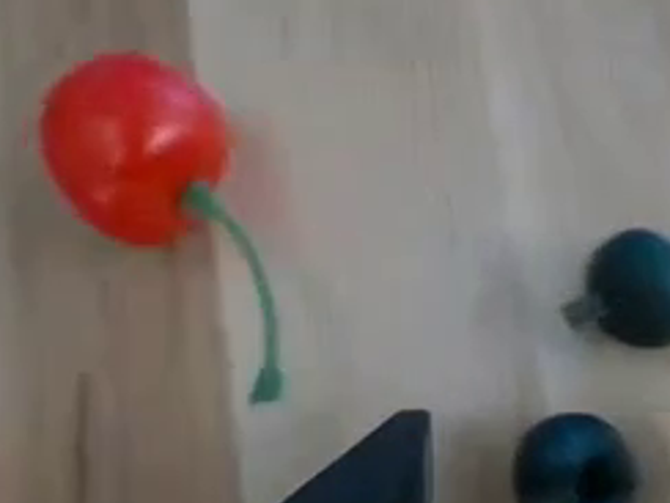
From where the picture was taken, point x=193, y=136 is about 12.4 cm away.
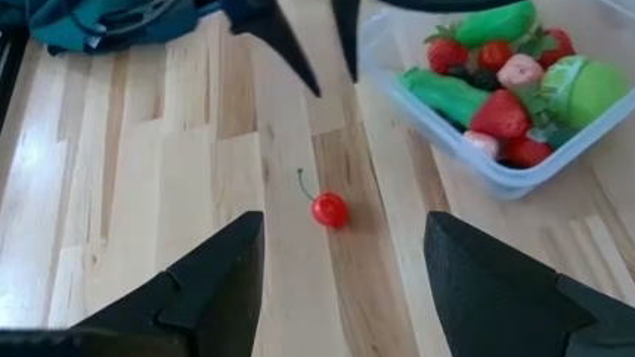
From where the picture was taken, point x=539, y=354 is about 6.6 cm away.
